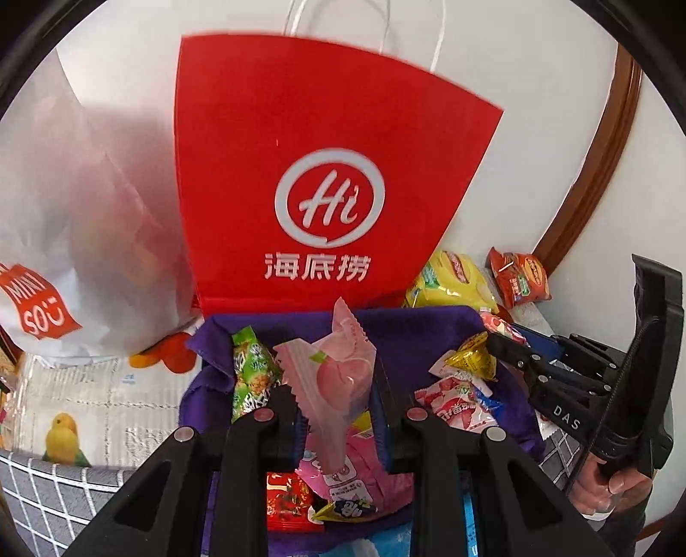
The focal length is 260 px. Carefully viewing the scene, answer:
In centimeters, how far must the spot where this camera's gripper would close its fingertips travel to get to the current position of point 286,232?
11.7

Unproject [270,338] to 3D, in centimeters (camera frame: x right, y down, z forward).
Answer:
(-6.8, 4.0, 25.6)

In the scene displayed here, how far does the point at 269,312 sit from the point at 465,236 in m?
0.35

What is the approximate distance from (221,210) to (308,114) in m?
0.09

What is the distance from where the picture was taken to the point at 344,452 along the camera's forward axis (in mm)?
98

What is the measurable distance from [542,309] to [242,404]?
2.285 feet

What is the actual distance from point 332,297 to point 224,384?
0.13m

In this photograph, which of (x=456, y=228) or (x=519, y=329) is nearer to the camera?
(x=519, y=329)

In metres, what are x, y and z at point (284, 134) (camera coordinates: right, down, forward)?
(-0.034, -0.103, 0.140)

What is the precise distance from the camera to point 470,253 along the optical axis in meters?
0.46

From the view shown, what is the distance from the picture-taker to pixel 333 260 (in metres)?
0.23

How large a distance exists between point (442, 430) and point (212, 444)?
0.07 metres

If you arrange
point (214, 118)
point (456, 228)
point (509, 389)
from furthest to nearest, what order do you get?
point (456, 228) → point (509, 389) → point (214, 118)

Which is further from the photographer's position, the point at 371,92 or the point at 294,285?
the point at 294,285

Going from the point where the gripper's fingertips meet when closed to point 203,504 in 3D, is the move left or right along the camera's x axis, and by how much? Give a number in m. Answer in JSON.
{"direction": "left", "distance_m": 0.037}

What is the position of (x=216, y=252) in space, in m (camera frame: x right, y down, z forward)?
(-0.099, -0.037, 0.195)

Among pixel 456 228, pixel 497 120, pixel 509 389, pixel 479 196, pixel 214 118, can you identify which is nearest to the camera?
pixel 214 118

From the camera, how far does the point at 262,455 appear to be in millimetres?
64

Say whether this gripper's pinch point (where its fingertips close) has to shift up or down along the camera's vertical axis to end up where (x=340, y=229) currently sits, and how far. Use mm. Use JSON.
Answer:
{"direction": "up", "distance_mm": 90}

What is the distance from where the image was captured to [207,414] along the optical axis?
0.561 feet

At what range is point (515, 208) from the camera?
39.5 cm

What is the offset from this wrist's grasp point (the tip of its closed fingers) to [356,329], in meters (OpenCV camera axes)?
(0.009, -0.018, 0.006)

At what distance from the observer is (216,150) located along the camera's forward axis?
135 mm

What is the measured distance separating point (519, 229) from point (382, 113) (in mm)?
457

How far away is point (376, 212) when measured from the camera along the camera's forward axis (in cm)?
20.2

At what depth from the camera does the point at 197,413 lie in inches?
6.54

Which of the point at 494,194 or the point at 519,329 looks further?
the point at 494,194
